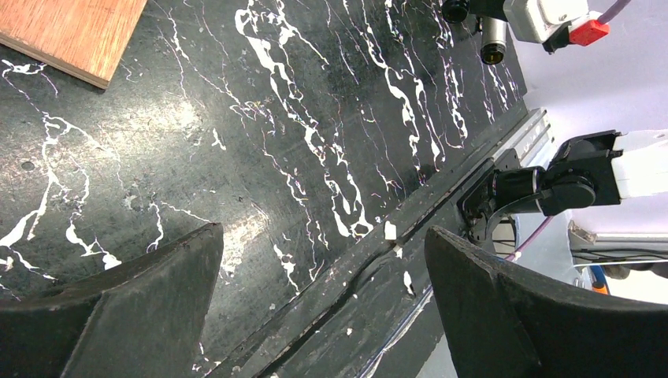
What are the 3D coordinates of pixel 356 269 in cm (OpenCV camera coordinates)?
(2.7, 7.2, 31.9)

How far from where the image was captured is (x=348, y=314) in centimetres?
30.2

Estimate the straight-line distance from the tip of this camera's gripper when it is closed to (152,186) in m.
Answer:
0.12

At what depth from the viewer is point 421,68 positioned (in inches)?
16.12

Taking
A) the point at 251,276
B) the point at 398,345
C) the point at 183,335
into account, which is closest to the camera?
the point at 183,335

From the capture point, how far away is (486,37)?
1.401 ft

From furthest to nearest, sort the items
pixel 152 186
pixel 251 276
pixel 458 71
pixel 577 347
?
pixel 458 71, pixel 251 276, pixel 152 186, pixel 577 347

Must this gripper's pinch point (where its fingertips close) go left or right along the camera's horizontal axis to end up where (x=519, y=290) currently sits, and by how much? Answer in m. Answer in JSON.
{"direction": "right", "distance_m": 0.047}

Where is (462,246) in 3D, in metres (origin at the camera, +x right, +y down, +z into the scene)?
(0.045, 0.018, 0.115)

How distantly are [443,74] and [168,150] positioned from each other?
14.19 inches

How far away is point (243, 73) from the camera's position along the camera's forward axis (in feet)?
0.84

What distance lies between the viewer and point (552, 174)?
404 mm

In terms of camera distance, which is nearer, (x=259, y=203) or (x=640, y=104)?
(x=259, y=203)

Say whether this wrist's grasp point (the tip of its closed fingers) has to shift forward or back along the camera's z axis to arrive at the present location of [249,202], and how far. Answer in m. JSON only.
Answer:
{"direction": "forward", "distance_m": 0.099}

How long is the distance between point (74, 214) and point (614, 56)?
753mm

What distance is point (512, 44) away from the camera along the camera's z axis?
604mm

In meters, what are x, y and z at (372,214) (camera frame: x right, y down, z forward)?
(0.043, 0.021, 0.329)

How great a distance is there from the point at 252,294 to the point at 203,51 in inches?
6.91

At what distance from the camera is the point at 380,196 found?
1.118 ft

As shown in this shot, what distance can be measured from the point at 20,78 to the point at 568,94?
2.497ft

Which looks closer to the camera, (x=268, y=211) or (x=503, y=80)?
(x=268, y=211)

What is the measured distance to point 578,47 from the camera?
578 millimetres

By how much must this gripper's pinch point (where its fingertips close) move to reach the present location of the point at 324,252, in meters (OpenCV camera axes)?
(-0.001, 0.033, 0.139)

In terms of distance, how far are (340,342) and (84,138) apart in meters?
0.24

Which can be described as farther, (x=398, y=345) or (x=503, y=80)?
(x=503, y=80)

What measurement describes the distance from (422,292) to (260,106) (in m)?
0.26

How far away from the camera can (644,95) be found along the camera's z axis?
0.55 metres
